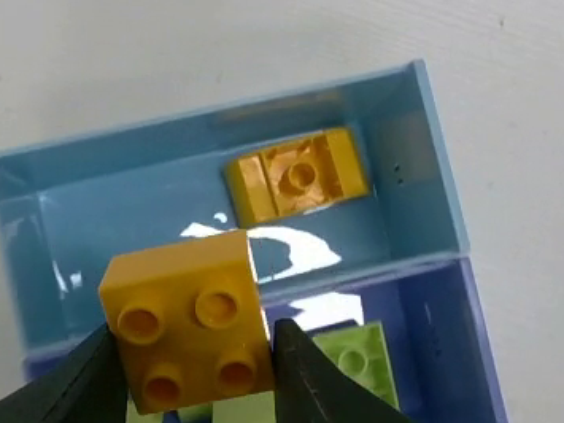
Query: If this photo were placed immediately to the right of another photo, would the orange-yellow lego @ (180,302) be closer to the join than to this photo's outer edge?
Result: Yes.
Query: Which way should the orange-yellow lego @ (180,302) be pushed to move it toward the nearest side edge of the photo, left or right?
Result: Left.
